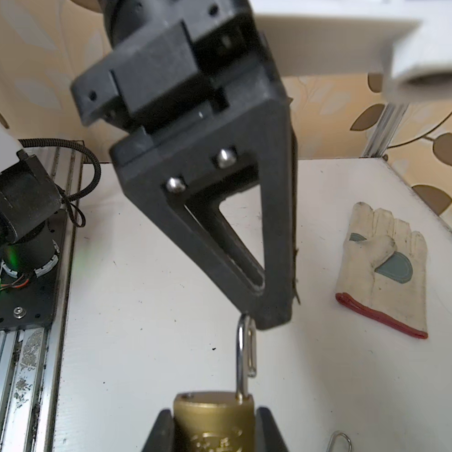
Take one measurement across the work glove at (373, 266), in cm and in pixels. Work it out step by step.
Real span: about 14.1 cm
Opposite edges: (342, 261), (424, 276)
Apparent span = sqrt((424 - 342)^2 + (276 - 261)^2) = 83 px
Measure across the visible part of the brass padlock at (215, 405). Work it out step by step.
Real span: about 2.4 cm
Opposite edges: (174, 404), (254, 406)
Apparent span = sqrt((254 - 174)^2 + (406 - 404)^2) = 80 px
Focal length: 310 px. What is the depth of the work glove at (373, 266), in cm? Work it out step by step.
Distance from the camera = focal length * real span / apparent span = 310 * 14.1 / 83 = 52.7 cm
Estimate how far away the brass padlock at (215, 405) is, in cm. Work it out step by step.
Distance from the camera = focal length * real span / apparent span = 310 * 2.4 / 80 = 9.3 cm
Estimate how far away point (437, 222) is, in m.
0.622
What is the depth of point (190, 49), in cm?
9.1
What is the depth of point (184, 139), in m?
0.104
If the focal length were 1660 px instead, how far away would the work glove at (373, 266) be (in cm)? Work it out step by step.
Distance from the camera = focal length * real span / apparent span = 1660 * 14.1 / 83 = 282.0 cm
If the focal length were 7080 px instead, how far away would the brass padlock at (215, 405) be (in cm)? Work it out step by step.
Distance from the camera = focal length * real span / apparent span = 7080 * 2.4 / 80 = 212.4 cm
